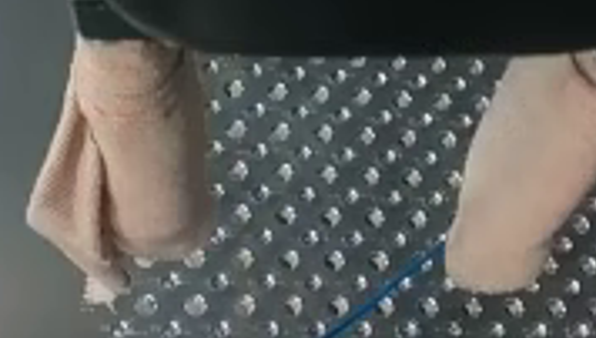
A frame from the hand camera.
The camera is separated from point (262, 332) by 16.1 inches.
In the real scene, point (513, 322) and point (292, 326) are separated by 3.9 inches, point to point.
Taking depth into account, point (410, 282) and point (262, 332) are 2.7 inches apart.
The range from the camera to point (259, 292) is 16.3 inches.
The Euclidean distance from point (363, 299) to point (215, 58) measures 4.9 inches.
The estimated depth of point (292, 326) from the camera is 16.2 inches.
